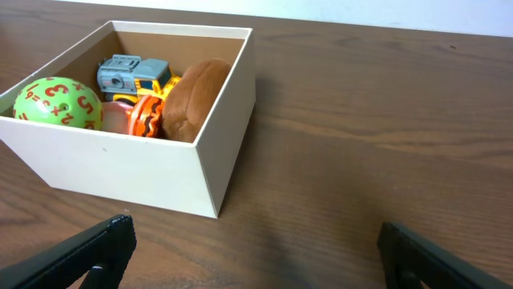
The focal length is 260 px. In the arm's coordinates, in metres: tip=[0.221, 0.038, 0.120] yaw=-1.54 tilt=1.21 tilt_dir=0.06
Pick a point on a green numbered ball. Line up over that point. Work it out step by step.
Green numbered ball: pixel (56, 100)
Going straight down, the gripper lands: below the picture
Offset right in the picture ≈ -0.169 m
Offset up in the picture ≈ 0.133 m
Picture right, in the arm's axes = (cos(yaw), sin(yaw)) = (cos(-1.54), sin(-1.54)) = (0.031, -1.000)
Picture up, in the arm's axes = (-sin(yaw), cos(yaw)) = (1.000, 0.031)
Move = offset right × picture right + offset up × picture up = -0.169 × (0.031, -1.000) + 0.133 × (1.000, 0.031) = (0.128, 0.173) m
New position = tip + move = (0.221, 0.038) + (0.128, 0.173) = (0.349, 0.211) m
Length of the move = √(0.128² + 0.173²) = 0.215 m
Lined up to begin with (within 0.02 m)? 0.215 ≥ 0.02, so no
